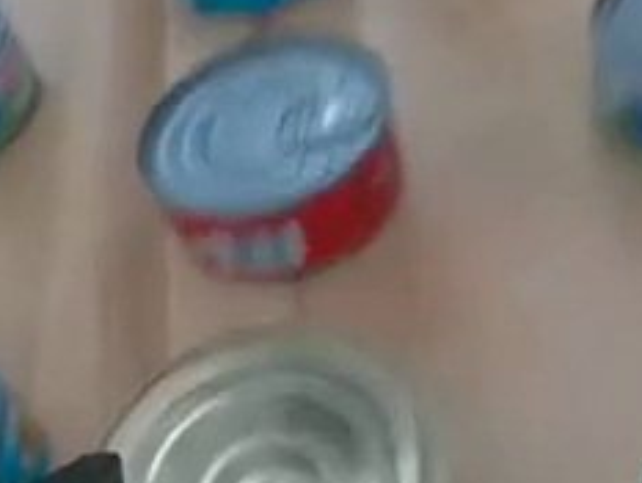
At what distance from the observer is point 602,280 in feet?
0.861

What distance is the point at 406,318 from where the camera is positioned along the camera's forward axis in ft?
0.886

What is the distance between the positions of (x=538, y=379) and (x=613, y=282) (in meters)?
0.039

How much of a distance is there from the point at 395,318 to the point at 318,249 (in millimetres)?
34

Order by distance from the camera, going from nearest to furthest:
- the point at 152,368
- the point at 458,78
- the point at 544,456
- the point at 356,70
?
1. the point at 544,456
2. the point at 152,368
3. the point at 356,70
4. the point at 458,78

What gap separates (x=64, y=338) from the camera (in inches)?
11.77

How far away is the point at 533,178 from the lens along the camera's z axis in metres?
0.297

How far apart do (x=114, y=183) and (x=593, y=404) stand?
200mm

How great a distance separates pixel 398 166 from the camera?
30.3 cm

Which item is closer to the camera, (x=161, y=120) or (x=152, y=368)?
(x=152, y=368)

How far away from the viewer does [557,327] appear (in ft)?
0.836

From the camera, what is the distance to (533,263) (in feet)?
0.894

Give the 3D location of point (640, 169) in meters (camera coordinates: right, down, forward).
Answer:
(0.102, -0.022, 0.288)

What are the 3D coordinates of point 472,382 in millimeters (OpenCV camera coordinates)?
(43, 40, 249)

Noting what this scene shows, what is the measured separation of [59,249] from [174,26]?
5.25 inches

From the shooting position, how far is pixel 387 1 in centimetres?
38.5

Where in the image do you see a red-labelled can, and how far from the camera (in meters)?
[274,153], 0.287 meters

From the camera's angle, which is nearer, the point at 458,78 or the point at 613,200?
the point at 613,200
